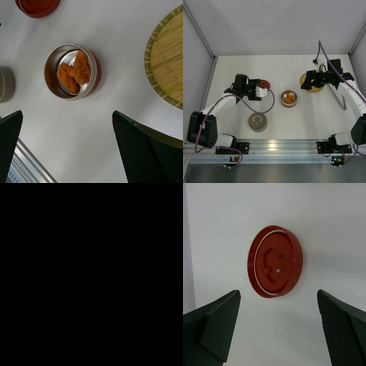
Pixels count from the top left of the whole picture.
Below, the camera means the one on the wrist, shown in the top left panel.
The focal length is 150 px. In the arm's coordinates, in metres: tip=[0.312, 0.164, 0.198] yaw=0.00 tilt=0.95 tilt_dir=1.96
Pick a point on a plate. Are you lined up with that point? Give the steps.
Plate: at (173, 57)
Spot straight below the gripper: (108, 101)
Error right in the image ≈ 0.112 m
Error up in the image ≈ 0.078 m
Image right, in the arm's axes = (cos(yaw), sin(yaw)) = (cos(0.00), sin(0.00)) = (1.000, 0.000)
Image up, in the arm's axes = (-sin(yaw), cos(yaw)) = (0.000, 1.000)
Move = error right × image right + error up × image up = 0.112 × (1.000, 0.000) + 0.078 × (0.000, 1.000) = (0.112, 0.078) m
Goal = tip + move = (0.312, 0.164) + (0.112, 0.078) = (0.424, 0.242) m
Length of the move = √(0.112² + 0.078²) = 0.136 m
Lined up (within 0.02 m)? 0.136 ≥ 0.02, so no
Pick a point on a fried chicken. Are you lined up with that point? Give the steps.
Fried chicken: at (72, 72)
Spot straight below the gripper: (108, 101)
Error right in the image ≈ -0.060 m
Error up in the image ≈ 0.058 m
Image right, in the arm's axes = (cos(yaw), sin(yaw)) = (cos(0.00), sin(0.00)) = (1.000, 0.000)
Image up, in the arm's axes = (-sin(yaw), cos(yaw)) = (0.000, 1.000)
Move = error right × image right + error up × image up = -0.060 × (1.000, 0.000) + 0.058 × (0.000, 1.000) = (-0.060, 0.058) m
Goal = tip + move = (0.312, 0.164) + (-0.060, 0.058) = (0.252, 0.222) m
Length of the move = √((-0.060)² + 0.058²) = 0.083 m
Lined up (within 0.02 m)? 0.083 ≥ 0.02, so no
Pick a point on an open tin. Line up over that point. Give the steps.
Open tin: at (50, 72)
Spot straight below the gripper: (108, 101)
Error right in the image ≈ -0.120 m
Error up in the image ≈ 0.062 m
Image right, in the arm's axes = (cos(yaw), sin(yaw)) = (cos(0.00), sin(0.00)) = (1.000, 0.000)
Image up, in the arm's axes = (-sin(yaw), cos(yaw)) = (0.000, 1.000)
Move = error right × image right + error up × image up = -0.120 × (1.000, 0.000) + 0.062 × (0.000, 1.000) = (-0.120, 0.062) m
Goal = tip + move = (0.312, 0.164) + (-0.120, 0.062) = (0.192, 0.226) m
Length of the move = √((-0.120)² + 0.062²) = 0.135 m
Already lined up (within 0.02 m)? 0.135 ≥ 0.02, so no
